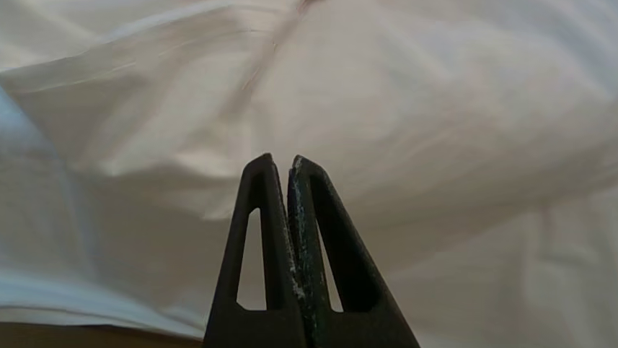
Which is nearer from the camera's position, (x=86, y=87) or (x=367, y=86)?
(x=86, y=87)

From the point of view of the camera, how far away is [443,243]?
1.376ft

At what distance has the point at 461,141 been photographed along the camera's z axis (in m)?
0.306

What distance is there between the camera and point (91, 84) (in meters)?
0.235

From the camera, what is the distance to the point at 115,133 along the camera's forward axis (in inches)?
10.05

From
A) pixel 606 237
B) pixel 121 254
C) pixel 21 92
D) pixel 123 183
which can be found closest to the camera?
pixel 21 92

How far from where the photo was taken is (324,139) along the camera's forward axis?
0.281m

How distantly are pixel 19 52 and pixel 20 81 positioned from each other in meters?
0.015

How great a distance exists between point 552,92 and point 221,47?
0.215 meters

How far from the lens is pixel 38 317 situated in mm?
514

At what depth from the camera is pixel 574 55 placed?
34.9 centimetres

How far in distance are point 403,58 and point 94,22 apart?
0.187 meters

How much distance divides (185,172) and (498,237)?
280mm

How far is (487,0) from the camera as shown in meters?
0.392

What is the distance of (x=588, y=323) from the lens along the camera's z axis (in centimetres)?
43.3

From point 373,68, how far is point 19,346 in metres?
0.768

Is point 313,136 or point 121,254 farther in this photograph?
point 121,254

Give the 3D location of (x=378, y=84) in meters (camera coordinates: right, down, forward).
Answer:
(0.042, -0.055, 0.298)

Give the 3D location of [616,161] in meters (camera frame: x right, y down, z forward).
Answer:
(0.218, -0.008, 0.363)

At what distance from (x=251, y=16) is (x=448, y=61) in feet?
0.428

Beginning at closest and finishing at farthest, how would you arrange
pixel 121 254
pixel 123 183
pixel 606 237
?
pixel 123 183 < pixel 606 237 < pixel 121 254

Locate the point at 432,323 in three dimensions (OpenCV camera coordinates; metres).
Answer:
(0.119, 0.147, 0.471)

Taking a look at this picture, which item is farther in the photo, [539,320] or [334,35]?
[539,320]
